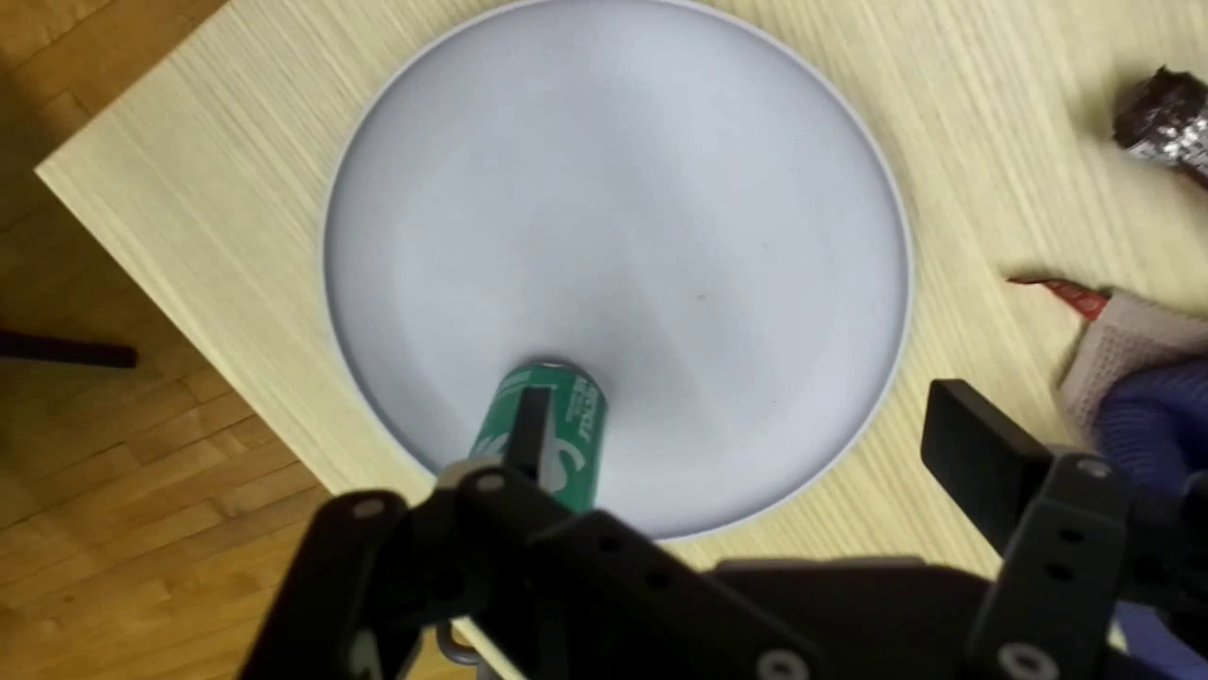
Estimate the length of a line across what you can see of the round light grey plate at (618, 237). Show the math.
Physical span: about 25.8 cm
Edges: (339, 168), (901, 342)
Span in pixels = sqrt((901 - 339)^2 + (342 - 168)^2) = 588 px
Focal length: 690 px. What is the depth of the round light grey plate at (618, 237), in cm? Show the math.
Depth = focal length * physical span / span in pixels = 690 * 25.8 / 588 = 30.3 cm
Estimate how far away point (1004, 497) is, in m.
0.130
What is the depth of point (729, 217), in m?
0.298
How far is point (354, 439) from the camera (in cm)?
36.9
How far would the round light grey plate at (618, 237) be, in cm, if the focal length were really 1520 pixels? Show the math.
Depth = focal length * physical span / span in pixels = 1520 * 25.8 / 588 = 66.7 cm
